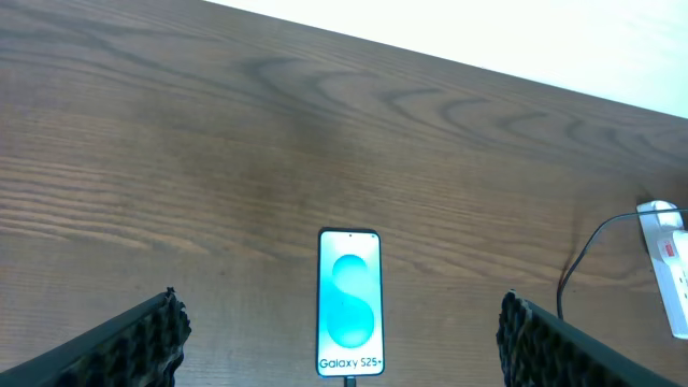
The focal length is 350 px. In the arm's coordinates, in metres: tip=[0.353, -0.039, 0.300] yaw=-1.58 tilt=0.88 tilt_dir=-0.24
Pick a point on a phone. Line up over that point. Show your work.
Phone: pixel (349, 339)
Going straight down, the gripper lands at: (267, 331)
Error right in the picture: about 0.089 m
Error up in the picture: about -0.007 m
Picture right, in the arm's axes = (cos(yaw), sin(yaw)) = (cos(-1.58), sin(-1.58)) = (-0.009, -1.000)
Picture up, in the arm's axes = (-sin(yaw), cos(yaw)) = (1.000, -0.009)
Move = error right * picture right + error up * picture up = 0.089 * (-0.009, -1.000) + (-0.007) * (1.000, -0.009) = (-0.008, -0.089) m
Goal = tip + move = (0.353, -0.039) + (-0.008, -0.089) = (0.345, -0.128) m
Length of the move = sqrt((-0.008)^2 + (-0.089)^2) = 0.089 m
Lined up before the move (within 0.02 m)? 0.089 >= 0.02, so no
